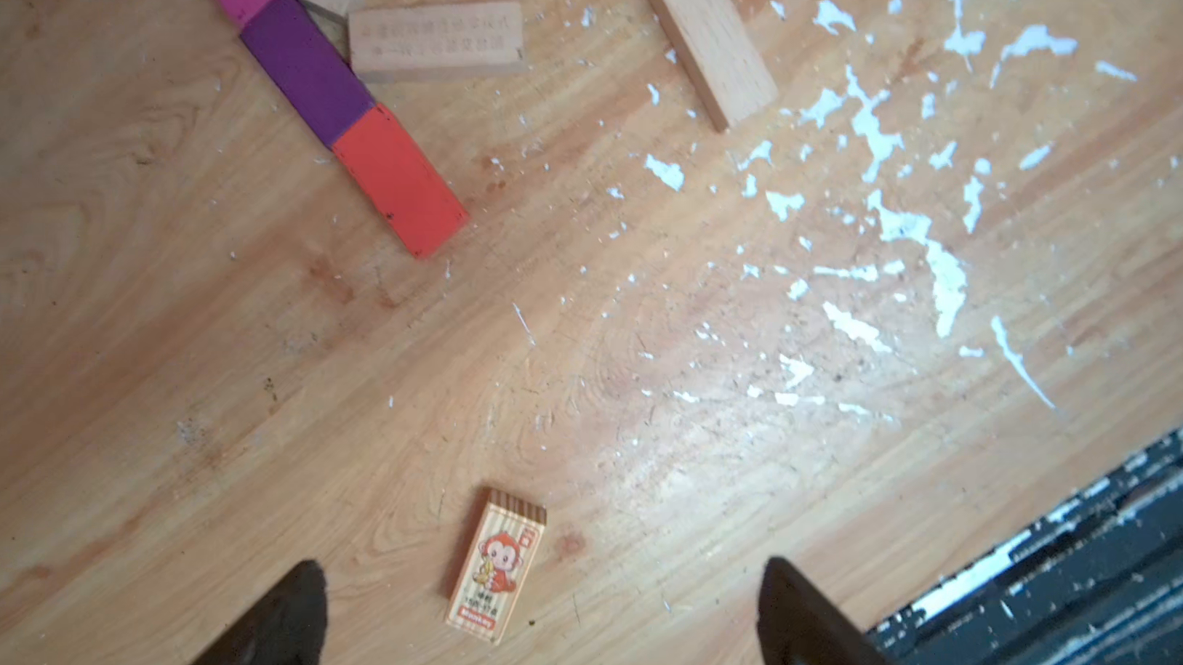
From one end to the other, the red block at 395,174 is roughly 6.1cm.
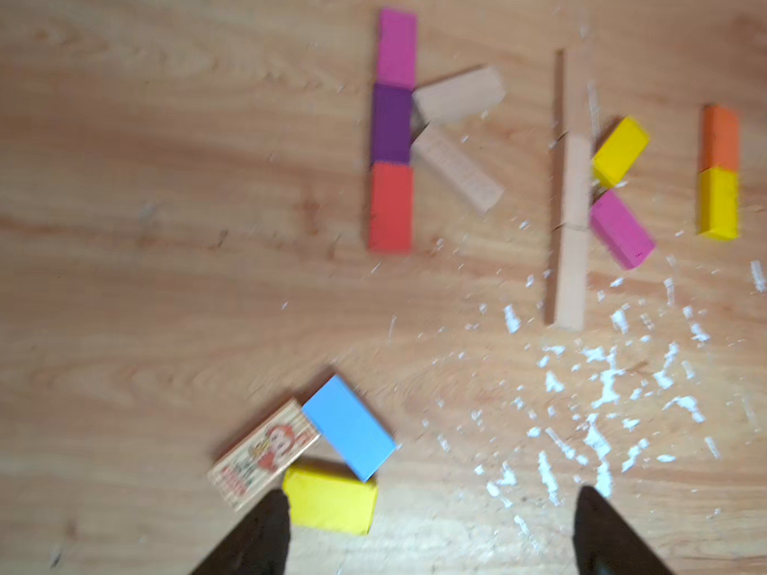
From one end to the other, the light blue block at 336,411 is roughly 5.9cm.
